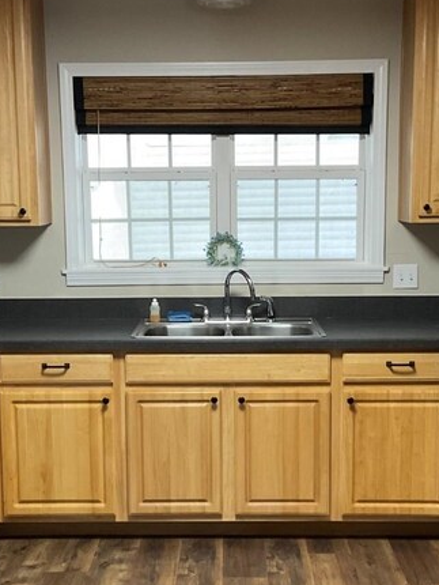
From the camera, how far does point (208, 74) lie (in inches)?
164

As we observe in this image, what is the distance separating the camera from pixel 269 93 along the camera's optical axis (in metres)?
4.16

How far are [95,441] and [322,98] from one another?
186cm

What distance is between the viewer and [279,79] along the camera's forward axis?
415 cm

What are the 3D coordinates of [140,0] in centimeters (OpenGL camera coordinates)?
(-36, 131, -412)

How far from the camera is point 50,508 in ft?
12.5

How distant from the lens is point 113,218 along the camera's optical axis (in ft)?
14.1

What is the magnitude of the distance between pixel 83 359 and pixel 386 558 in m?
1.50

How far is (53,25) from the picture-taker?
412 centimetres

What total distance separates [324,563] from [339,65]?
220 centimetres

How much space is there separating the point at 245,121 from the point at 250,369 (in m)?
1.19

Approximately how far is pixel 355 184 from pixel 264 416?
4.05 feet

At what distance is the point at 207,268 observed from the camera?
4.26 metres

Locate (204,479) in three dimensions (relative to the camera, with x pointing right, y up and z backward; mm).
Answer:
(-64, -798, -3793)

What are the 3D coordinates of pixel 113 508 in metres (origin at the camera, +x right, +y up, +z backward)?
(-0.46, -0.93, -3.81)

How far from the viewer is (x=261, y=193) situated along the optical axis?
4274 millimetres

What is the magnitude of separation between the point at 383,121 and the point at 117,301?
58.5 inches

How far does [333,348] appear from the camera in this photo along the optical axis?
3.72 metres
